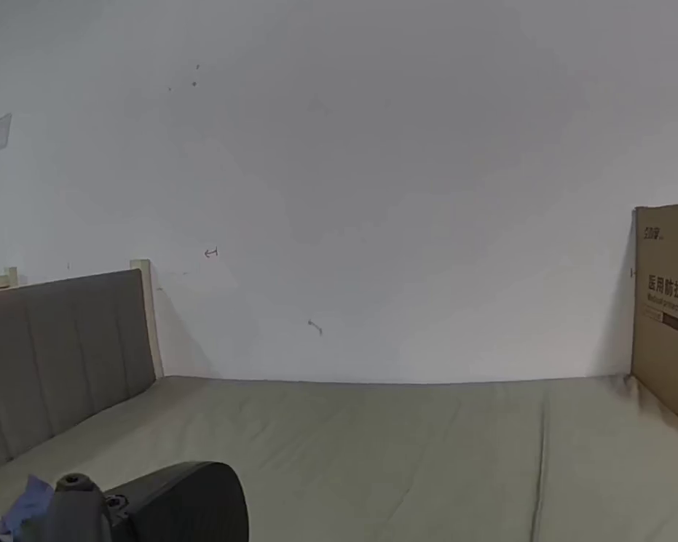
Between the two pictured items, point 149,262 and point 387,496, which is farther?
point 149,262

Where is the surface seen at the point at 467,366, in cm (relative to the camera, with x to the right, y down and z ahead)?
(35.5, 27.4, 111.3)

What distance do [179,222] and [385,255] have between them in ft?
2.269

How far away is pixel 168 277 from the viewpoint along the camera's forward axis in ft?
4.438

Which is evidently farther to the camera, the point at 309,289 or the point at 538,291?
the point at 309,289

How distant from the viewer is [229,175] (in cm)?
126.0

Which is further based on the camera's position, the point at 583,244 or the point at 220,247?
the point at 220,247

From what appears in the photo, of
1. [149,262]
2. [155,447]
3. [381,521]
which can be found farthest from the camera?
[149,262]

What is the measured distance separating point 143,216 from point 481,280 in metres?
1.130

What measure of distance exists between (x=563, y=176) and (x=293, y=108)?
0.806 m

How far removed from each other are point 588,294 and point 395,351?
580 millimetres

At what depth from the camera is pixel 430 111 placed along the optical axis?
1.080m

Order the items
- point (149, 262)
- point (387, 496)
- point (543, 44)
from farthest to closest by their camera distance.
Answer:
point (149, 262) > point (543, 44) > point (387, 496)

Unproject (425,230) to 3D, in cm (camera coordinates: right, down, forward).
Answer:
(23.4, -11.2, 111.2)

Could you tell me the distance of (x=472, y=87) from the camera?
103.9 centimetres

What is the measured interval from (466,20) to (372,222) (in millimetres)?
656

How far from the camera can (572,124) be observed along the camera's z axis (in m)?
0.968

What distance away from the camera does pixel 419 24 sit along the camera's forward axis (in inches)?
41.85

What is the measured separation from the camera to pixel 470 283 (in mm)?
1092

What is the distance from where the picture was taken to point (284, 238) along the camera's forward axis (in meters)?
1.225

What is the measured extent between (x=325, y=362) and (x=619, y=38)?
1318 mm

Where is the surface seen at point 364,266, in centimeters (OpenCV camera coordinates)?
(7.1, -1.2, 116.7)

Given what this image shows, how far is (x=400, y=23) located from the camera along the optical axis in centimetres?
107.8
